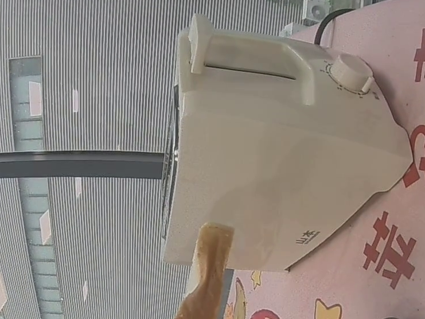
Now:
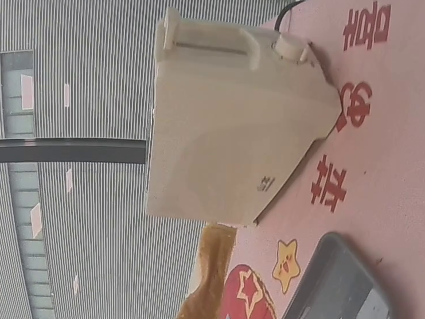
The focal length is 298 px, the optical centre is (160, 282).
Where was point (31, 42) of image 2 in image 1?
[38, 48]
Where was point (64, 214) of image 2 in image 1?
[74, 229]
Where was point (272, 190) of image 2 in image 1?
[313, 242]
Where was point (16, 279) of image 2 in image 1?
[26, 286]
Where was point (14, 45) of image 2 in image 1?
[21, 51]
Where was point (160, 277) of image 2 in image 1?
[173, 292]
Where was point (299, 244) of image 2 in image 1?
[344, 312]
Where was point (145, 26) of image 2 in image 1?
[158, 33]
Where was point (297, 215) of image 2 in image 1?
[344, 277]
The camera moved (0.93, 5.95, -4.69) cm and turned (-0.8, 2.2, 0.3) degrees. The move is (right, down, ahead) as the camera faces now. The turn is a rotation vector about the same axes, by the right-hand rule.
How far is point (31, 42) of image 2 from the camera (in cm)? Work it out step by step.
Same point in image 1: (38, 48)
Lens distortion: too large to triangulate
Estimated depth ≈ 89.4 cm
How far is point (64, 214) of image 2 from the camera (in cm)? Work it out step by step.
Same point in image 1: (74, 229)
Lens distortion: small
With the camera's turn undone = (74, 229) rotated by (0.8, -2.2, -0.3) degrees = (61, 225)
Shift in y = 225 − 214 = 11 px
Pixels from centre = 225 − 282 = -57 px
Depth = (focal length × move down − pixels from centre × move ahead) / shift = (298 × 5.95 − (-57) × (-4.69)) / 11 = (1773.1 − 267.33) / 11 = 1505.77 / 11 = 136.9 cm
